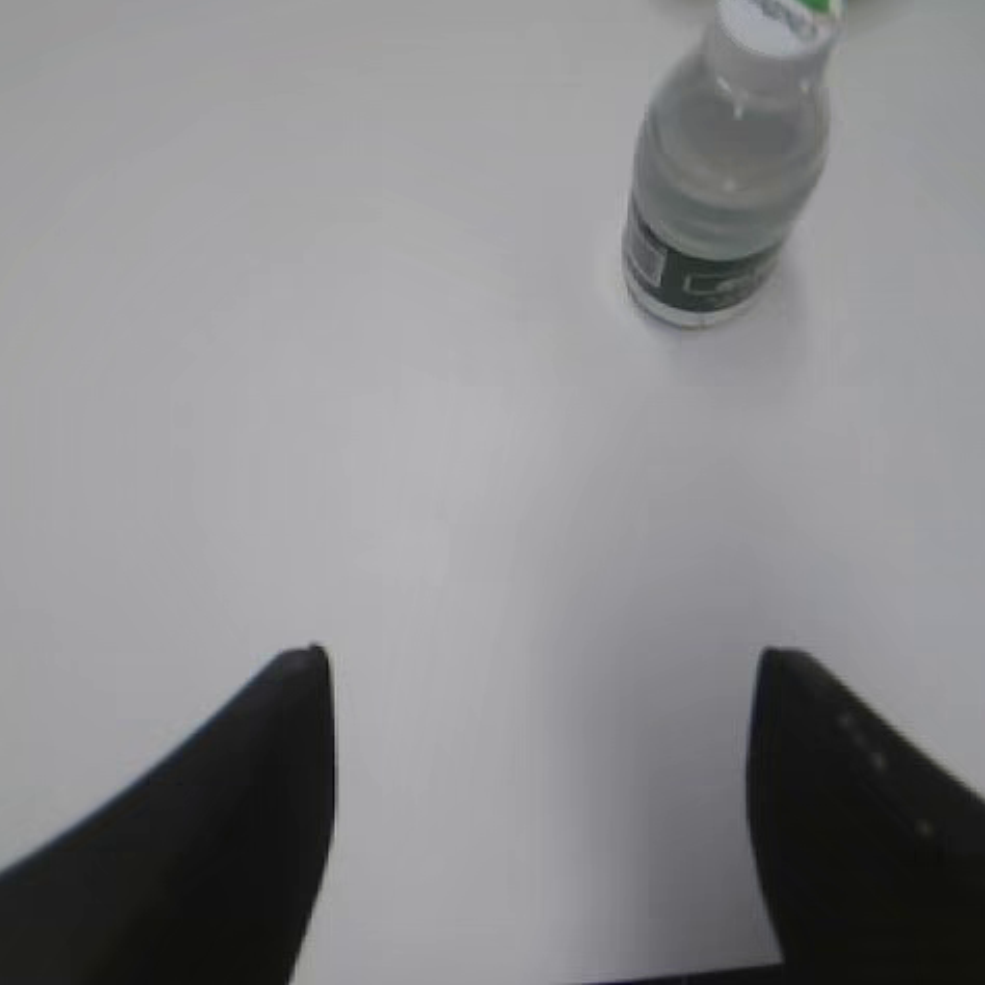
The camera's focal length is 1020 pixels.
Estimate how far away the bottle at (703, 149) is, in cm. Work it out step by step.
True size ≈ 5.4 cm
Endpoints: (640, 141), (821, 166)
Size in the image = √((821 − 640)² + (166 − 141)²) = 183 px
Depth = focal length × true size ÷ size in the image = 1020 × 5.4 ÷ 183 = 30.1 cm
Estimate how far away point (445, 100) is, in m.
0.439
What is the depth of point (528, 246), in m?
0.424
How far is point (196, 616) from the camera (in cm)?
40.1
